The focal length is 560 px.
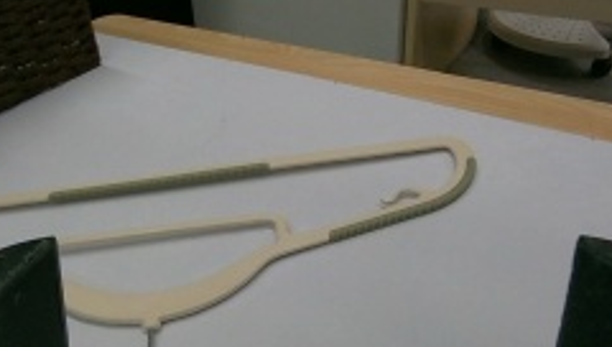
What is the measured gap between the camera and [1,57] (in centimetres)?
45.6

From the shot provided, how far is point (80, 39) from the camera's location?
52.1cm

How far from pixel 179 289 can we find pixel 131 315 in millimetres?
29

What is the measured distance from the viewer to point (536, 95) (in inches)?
19.22

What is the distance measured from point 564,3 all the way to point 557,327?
1283 mm

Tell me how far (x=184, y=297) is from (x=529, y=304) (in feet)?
0.56

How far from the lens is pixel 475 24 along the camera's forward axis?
6.632ft

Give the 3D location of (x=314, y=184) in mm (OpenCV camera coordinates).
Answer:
(5, 8, 363)

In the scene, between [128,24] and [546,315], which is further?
[128,24]

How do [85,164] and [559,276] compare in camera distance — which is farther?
[85,164]

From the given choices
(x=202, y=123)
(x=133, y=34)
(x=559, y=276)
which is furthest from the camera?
(x=133, y=34)

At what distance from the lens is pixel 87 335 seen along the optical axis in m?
0.27

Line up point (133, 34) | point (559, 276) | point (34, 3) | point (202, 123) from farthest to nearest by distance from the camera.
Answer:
point (133, 34)
point (34, 3)
point (202, 123)
point (559, 276)

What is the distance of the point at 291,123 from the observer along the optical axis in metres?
0.43

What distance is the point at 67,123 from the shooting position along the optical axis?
45.0cm

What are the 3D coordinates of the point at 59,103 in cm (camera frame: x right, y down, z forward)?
(-21.9, -6.2, 48.4)

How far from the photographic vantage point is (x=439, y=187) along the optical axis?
35.5 cm

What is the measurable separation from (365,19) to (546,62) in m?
0.68

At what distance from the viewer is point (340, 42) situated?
1.67 metres

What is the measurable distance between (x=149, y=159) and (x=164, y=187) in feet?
0.14

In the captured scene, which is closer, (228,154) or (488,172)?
(488,172)

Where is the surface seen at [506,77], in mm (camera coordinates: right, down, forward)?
(620, -294, 1817)

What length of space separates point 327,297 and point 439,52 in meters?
1.61
